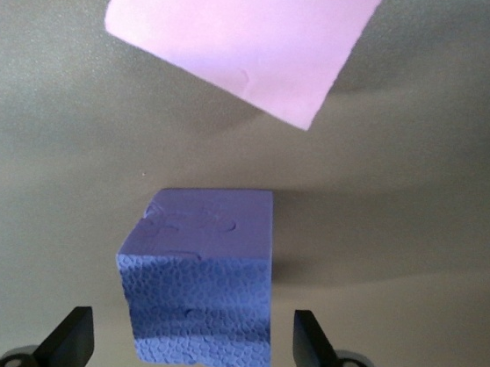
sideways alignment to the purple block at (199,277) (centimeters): 0.5 right
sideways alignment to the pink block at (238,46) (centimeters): 1.6 right
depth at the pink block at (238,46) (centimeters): 8.6
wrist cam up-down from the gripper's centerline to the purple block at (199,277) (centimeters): 3.7 up
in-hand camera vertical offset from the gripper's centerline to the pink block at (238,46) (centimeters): 10.7 up
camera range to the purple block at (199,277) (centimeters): 12.3
